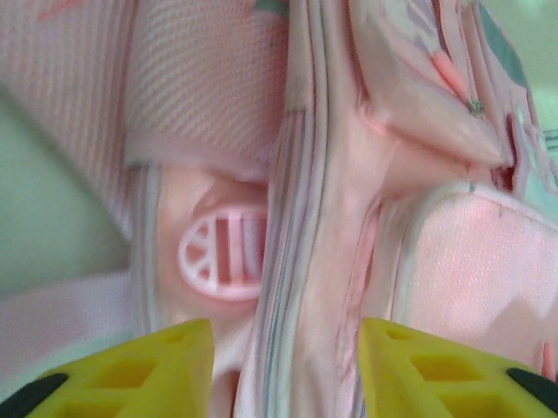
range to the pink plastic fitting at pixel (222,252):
12.6 centimetres
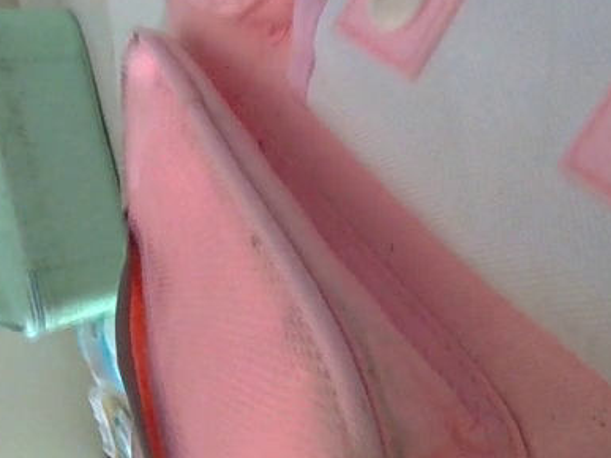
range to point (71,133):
50.7 centimetres
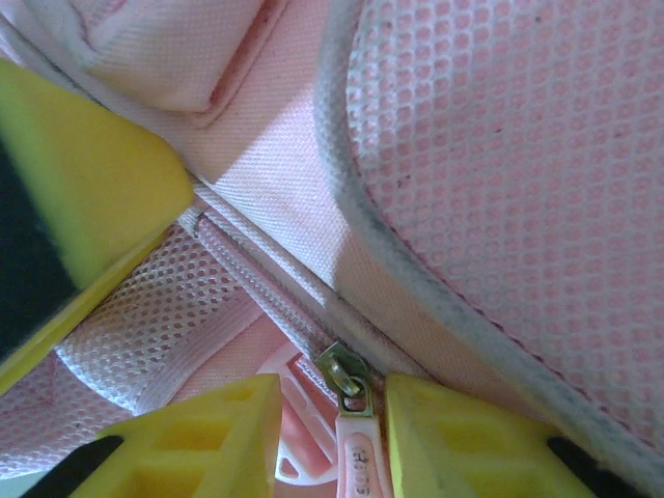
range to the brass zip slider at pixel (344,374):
8.5 centimetres
